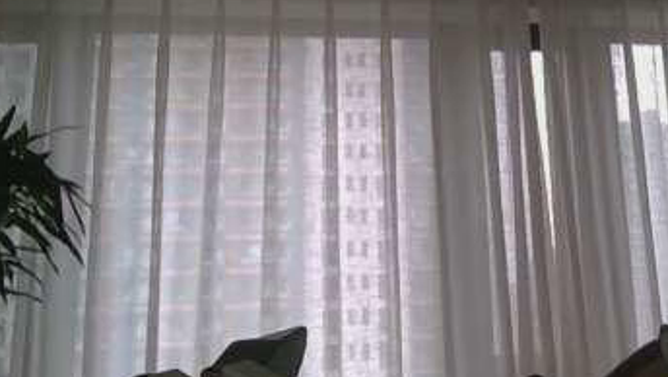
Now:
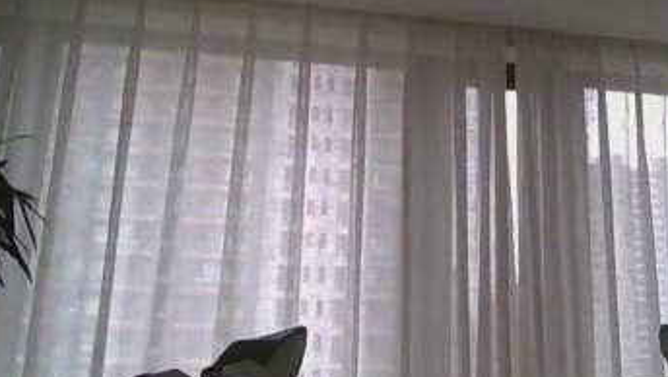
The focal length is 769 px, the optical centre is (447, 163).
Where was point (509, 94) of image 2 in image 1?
[535, 55]
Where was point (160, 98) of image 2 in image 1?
[192, 83]
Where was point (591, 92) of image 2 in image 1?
[617, 47]
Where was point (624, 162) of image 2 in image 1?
[654, 116]
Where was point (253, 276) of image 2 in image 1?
[296, 254]
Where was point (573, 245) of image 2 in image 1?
[608, 202]
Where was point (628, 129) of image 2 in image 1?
[656, 82]
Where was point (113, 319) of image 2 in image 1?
[164, 304]
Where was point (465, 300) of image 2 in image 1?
[503, 262]
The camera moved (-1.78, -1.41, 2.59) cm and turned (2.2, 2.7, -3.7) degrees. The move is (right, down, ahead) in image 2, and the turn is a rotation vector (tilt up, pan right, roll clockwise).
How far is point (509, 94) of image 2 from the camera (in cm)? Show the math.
In image 1: (535, 55)
Lens distortion: small
Without the rotation = (535, 55) rotated by (-2.2, -2.7, 3.7) degrees = (504, 90)
Shift in x = 504 − 509 = -5 px, too small to triangulate
Depth by eye ≈ 288.5 cm
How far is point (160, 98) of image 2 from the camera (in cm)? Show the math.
In image 1: (192, 83)
Lens distortion: small
Without the rotation = (192, 83) rotated by (-2.2, -2.7, 3.7) degrees = (157, 94)
Shift in y = 94 − 98 = -4 px, too small to triangulate
Depth by eye ≈ 255.4 cm
